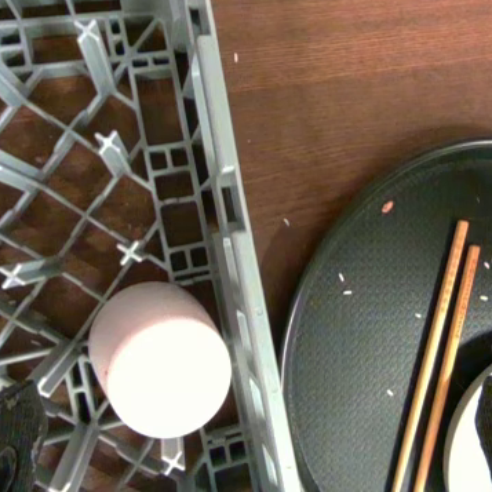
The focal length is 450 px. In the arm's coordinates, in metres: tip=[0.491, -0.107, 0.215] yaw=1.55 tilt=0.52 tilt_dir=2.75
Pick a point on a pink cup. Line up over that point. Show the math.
Pink cup: pixel (160, 357)
Going straight down, the gripper lands at: (208, 319)
Offset right in the image ≈ -0.023 m
Offset up in the image ≈ -0.015 m
Image right, in the arm's axes = (cos(yaw), sin(yaw)) = (cos(1.55), sin(1.55)) = (0.021, 1.000)
Image up, in the arm's axes = (-sin(yaw), cos(yaw)) = (-1.000, 0.021)
Move = offset right × image right + offset up × image up = -0.023 × (0.021, 1.000) + (-0.015) × (-1.000, 0.021) = (0.015, -0.023) m
Goal = tip + move = (0.491, -0.107) + (0.015, -0.023) = (0.506, -0.130) m
Distance to move = √(0.015² + (-0.023)²) = 0.027 m
Lined up before moving (within 0.02 m)? 0.027 ≥ 0.02, so no
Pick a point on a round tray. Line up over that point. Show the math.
Round tray: pixel (374, 313)
Going straight down, the gripper lands at: (208, 319)
Offset right in the image ≈ 0.130 m
Offset up in the image ≈ -0.009 m
Image right, in the arm's axes = (cos(yaw), sin(yaw)) = (cos(1.55), sin(1.55)) = (0.021, 1.000)
Image up, in the arm's axes = (-sin(yaw), cos(yaw)) = (-1.000, 0.021)
Move = offset right × image right + offset up × image up = 0.130 × (0.021, 1.000) + (-0.009) × (-1.000, 0.021) = (0.012, 0.130) m
Goal = tip + move = (0.491, -0.107) + (0.012, 0.130) = (0.503, 0.023) m
Distance to move = √(0.012² + 0.130²) = 0.131 m
Lined up before moving (within 0.02 m)? 0.131 ≥ 0.02, so no
